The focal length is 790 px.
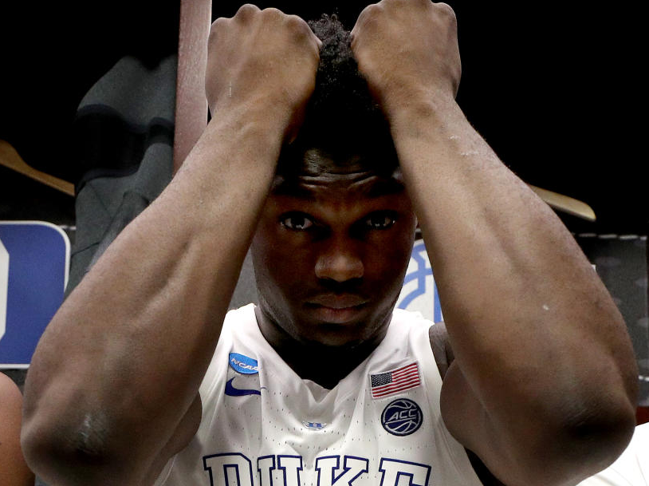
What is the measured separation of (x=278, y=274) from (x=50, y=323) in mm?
282

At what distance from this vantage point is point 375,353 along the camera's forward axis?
1095 millimetres

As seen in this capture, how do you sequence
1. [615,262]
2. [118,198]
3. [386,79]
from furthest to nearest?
[615,262]
[118,198]
[386,79]

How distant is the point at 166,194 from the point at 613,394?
490mm

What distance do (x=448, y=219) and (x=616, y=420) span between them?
0.25 m

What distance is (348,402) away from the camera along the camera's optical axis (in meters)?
1.03

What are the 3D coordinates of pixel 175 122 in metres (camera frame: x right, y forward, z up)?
(-0.30, 1.58, 0.24)

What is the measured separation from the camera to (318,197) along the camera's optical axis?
0.94 metres

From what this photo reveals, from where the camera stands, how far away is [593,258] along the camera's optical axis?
2007 mm

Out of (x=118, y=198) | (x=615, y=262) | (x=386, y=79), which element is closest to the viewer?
(x=386, y=79)

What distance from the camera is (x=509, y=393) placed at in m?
0.73

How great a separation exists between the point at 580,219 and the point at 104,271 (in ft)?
4.95

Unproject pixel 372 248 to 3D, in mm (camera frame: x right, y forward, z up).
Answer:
(57, 944, -7)

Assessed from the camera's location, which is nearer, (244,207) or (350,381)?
(244,207)

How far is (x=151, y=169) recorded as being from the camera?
1589mm

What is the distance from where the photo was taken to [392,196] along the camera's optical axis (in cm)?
96

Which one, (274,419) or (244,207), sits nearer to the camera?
(244,207)

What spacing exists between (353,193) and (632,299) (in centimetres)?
130

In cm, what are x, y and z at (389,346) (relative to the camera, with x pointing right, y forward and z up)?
(9, 110, -14)

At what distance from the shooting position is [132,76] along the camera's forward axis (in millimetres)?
1713

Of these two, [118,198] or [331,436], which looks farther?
[118,198]

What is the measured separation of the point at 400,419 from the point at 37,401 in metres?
0.45

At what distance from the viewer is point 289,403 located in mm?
1029
